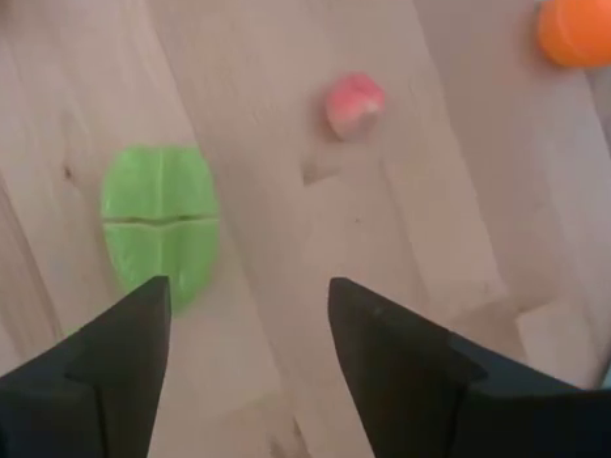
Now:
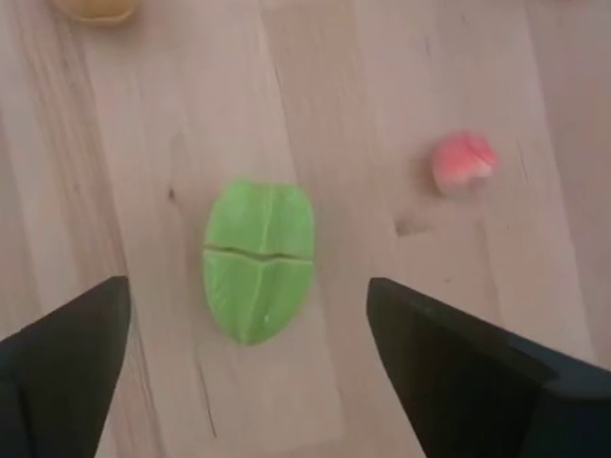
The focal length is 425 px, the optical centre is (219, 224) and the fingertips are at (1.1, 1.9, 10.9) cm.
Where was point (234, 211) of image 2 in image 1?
[127, 180]
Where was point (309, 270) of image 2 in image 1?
[216, 228]
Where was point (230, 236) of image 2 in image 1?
[126, 206]
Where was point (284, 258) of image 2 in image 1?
[188, 219]
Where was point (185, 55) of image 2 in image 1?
[59, 29]
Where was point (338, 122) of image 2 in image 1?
[229, 79]
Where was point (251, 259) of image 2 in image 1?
[149, 226]
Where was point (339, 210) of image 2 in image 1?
[243, 166]
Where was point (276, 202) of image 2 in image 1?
[168, 165]
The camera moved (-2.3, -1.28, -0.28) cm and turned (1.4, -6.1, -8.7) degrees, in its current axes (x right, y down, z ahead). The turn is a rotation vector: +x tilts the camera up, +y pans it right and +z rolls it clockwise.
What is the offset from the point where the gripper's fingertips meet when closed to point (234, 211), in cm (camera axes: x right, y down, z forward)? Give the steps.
Same point in image 1: (127, 180)
Lens distortion: small
Corrected for the turn = (127, 180) rotated by (-1.4, 6.1, 8.7) degrees = (180, 181)
Parallax in x = 180 - 234 = -54 px
Pixels from centre = 180 - 219 = -39 px
Depth = (focal length * move right - pixels from centre * move ahead) / parallax = (425 * (-2.3) - (-39) * (-0.28)) / (-54) = (-977.5 - 10.92) / (-54) = -988.42 / (-54) = 18.3 cm
Right of the camera = (x - centre x) * depth / focal length = (234 - 219) * 18.3 / 425 = 0.6 cm
Down from the camera = (y - centre y) * depth / focal length = (211 - 224) * 18.3 / 425 = -0.6 cm
Offset = (right, down, depth) - fingertips = (0.6, -0.6, 18.3) - (1.1, 1.9, 10.9) = (-0.5, -2.5, 7.4) cm
Would closing now pinch that exact spot? no
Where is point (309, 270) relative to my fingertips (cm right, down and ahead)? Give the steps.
Same point in image 1: (216, 228)
Lens distortion: small
Corrected for the turn = (216, 228) rotated by (-1.4, 6.1, 8.7) degrees = (260, 241)
Parallax in x = 260 - 309 = -49 px
Pixels from centre = 260 - 219 = 41 px
Depth = (focal length * move right - pixels from centre * move ahead) / parallax = (425 * (-2.3) - 41 * (-0.28)) / (-49) = (-977.5 - (-11.48)) / (-49) = -966.02 / (-49) = 19.7 cm
Right of the camera = (x - centre x) * depth / focal length = (309 - 219) * 19.7 / 425 = 4.2 cm
Down from the camera = (y - centre y) * depth / focal length = (270 - 224) * 19.7 / 425 = 2.1 cm
Offset = (right, down, depth) - fingertips = (4.2, 2.1, 19.7) - (1.1, 1.9, 10.9) = (3.1, 0.2, 8.8) cm
Would closing now pinch that exact spot? no
